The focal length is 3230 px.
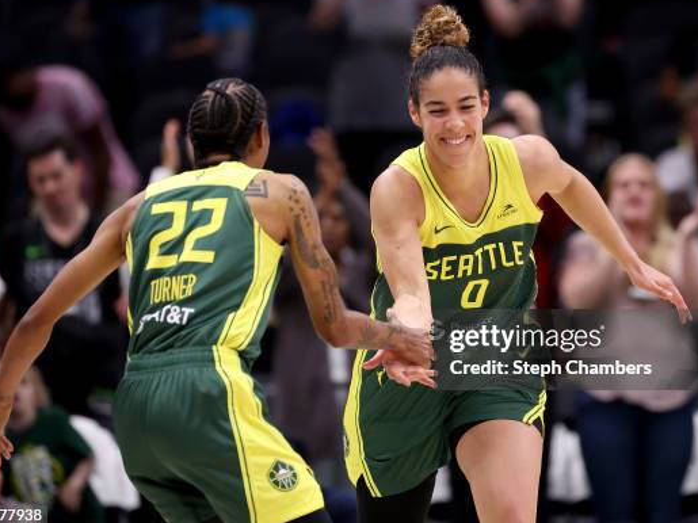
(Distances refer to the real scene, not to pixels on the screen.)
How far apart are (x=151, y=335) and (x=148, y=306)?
0.10 m

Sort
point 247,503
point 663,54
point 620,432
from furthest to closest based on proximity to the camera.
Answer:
point 663,54
point 620,432
point 247,503

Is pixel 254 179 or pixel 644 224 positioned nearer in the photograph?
pixel 254 179

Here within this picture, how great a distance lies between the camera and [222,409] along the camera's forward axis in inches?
369

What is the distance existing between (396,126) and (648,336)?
9354 mm

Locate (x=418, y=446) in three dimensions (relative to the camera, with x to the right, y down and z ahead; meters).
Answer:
(0.25, 0.66, 11.49)

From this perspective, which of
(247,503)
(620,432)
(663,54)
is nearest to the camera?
(247,503)

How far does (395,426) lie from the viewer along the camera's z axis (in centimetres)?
1153

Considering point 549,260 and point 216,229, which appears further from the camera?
point 549,260

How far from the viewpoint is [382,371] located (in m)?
11.6

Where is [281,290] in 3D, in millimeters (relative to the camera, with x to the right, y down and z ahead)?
(-361, 155, 17220)

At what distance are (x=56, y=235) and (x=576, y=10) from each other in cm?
588

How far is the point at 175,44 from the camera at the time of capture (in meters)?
24.0

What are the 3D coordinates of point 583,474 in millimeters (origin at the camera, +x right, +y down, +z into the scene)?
(1239, 1128, 17060)

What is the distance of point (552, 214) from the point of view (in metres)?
16.4

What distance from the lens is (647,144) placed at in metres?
22.7

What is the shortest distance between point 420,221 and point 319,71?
12.2m

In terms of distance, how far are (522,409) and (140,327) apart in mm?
2033

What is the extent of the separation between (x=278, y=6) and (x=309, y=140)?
5.10m

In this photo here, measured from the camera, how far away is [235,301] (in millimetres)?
9603

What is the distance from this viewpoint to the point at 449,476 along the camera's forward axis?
16.7 m

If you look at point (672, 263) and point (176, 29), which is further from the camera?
point (176, 29)

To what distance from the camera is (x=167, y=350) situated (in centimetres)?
956
